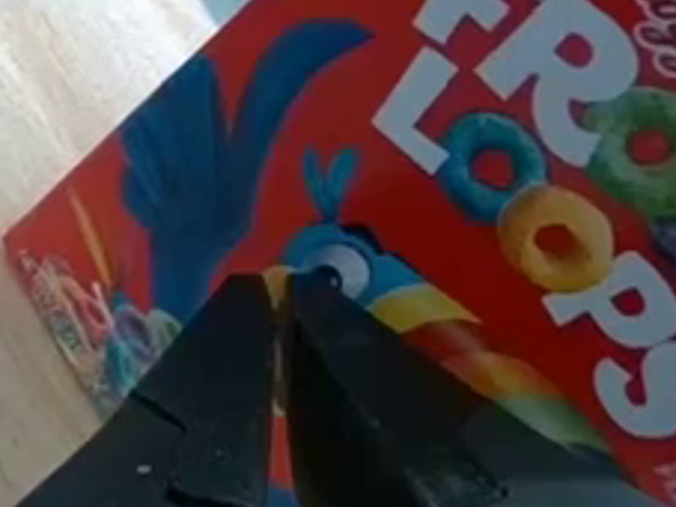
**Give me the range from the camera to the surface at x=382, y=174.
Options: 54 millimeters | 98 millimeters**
98 millimeters

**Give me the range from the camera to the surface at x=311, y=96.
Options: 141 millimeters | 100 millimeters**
100 millimeters

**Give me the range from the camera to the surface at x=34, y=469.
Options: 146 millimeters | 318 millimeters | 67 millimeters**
146 millimeters

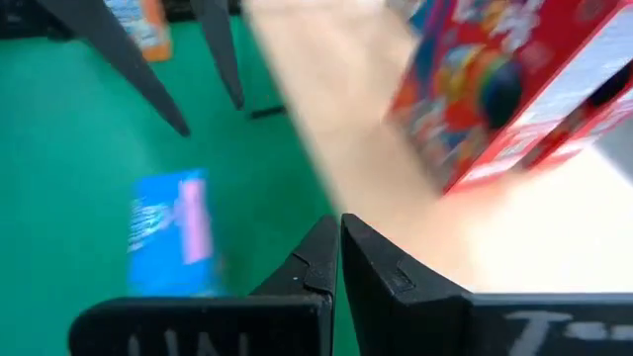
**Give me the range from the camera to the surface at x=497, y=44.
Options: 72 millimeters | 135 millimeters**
135 millimeters

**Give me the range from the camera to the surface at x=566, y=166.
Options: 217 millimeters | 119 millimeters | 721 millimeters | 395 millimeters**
217 millimeters

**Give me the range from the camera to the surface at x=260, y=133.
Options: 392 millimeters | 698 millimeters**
392 millimeters

